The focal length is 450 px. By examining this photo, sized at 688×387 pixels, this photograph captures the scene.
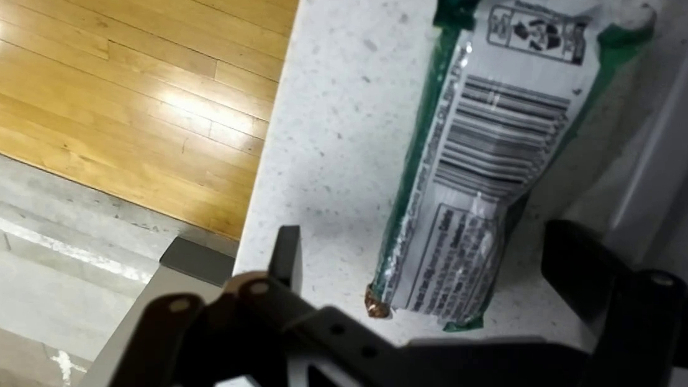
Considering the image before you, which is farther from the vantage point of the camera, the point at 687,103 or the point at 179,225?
the point at 179,225

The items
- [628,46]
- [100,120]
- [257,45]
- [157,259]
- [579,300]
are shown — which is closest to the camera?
[628,46]

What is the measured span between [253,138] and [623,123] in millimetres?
1133

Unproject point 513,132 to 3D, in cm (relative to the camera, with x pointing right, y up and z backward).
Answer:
(4.2, 1.5, -11.3)

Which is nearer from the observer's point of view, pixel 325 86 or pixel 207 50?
pixel 325 86

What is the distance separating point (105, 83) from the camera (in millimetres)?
1181

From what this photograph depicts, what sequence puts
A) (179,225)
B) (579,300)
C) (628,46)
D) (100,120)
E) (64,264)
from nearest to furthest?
(628,46) < (579,300) < (100,120) < (179,225) < (64,264)

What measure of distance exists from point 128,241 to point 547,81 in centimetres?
162.4

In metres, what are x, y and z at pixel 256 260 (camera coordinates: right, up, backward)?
(-0.038, -0.029, -0.197)

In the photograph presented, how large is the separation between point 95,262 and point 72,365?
853mm

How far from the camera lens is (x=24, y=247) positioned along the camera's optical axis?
1654mm

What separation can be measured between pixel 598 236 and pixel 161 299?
0.139 m

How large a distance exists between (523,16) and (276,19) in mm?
987

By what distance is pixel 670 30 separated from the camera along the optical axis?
114 mm

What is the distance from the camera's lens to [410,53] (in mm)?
130

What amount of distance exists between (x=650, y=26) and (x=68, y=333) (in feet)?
7.700

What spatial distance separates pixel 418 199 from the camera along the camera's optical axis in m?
0.132

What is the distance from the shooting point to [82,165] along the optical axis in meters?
1.366

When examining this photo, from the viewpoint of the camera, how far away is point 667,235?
0.480ft

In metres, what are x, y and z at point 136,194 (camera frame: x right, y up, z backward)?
(-0.643, -0.002, -1.394)

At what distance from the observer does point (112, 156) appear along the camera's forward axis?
1.323 meters

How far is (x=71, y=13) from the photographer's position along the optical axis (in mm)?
1080

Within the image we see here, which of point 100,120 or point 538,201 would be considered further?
point 100,120
